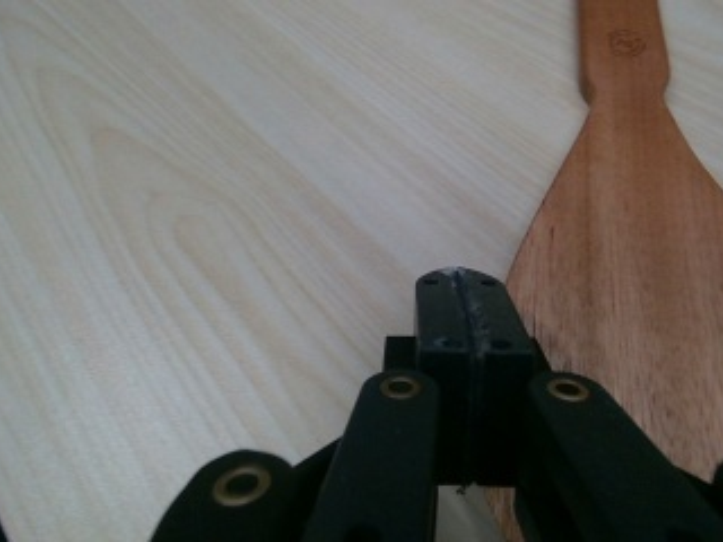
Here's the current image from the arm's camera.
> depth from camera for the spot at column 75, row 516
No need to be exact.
Estimated at 0.12 meters.
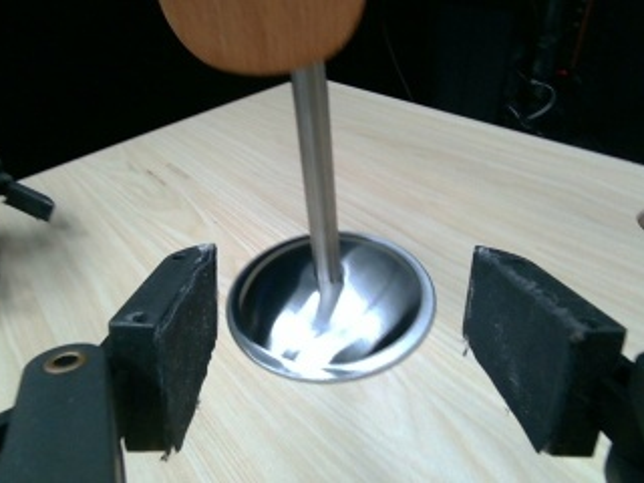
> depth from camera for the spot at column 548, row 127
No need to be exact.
Estimated at 1.66 meters.
